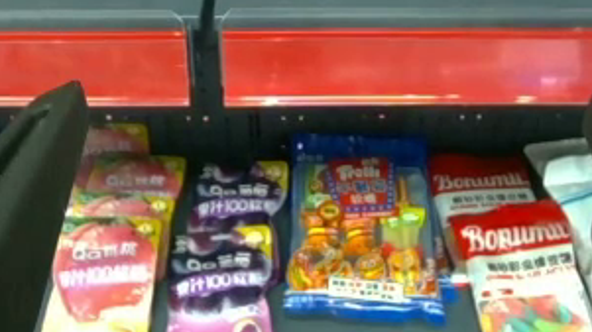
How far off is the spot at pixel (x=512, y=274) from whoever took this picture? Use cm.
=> 64.1 cm
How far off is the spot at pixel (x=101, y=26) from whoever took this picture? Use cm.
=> 32.2 cm
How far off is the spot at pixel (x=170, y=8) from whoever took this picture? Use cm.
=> 32.8 cm
